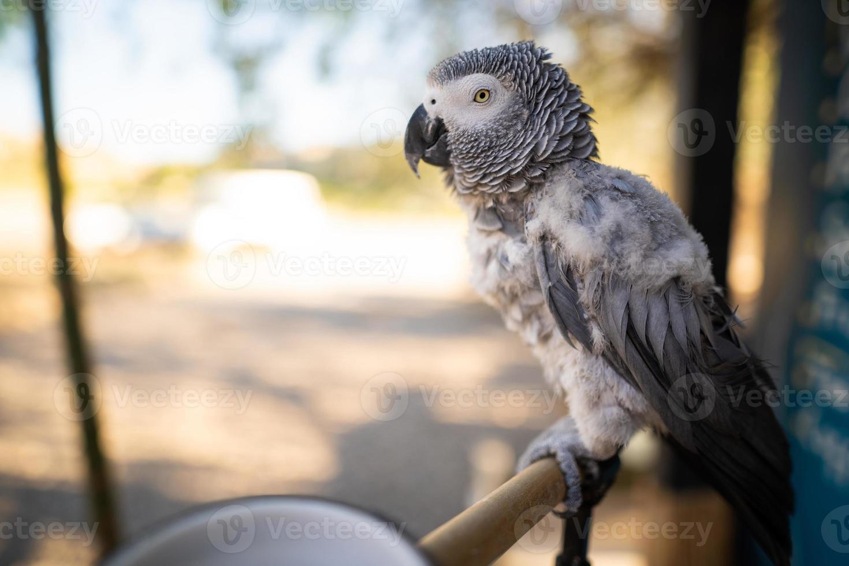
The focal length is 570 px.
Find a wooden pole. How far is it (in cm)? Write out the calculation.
Position in the image: (68, 303)
Endpoints: (34, 10), (106, 549)
Apparent size = sqrt((106 - 34)^2 + (549 - 10)^2) = 544 px
Physical size: about 100.0 cm
Distance = focal length * physical size / apparent size = 570 * 100.0 / 544 = 104.8 cm
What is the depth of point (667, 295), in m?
0.72
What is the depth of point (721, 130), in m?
1.27
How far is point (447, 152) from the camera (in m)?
0.78
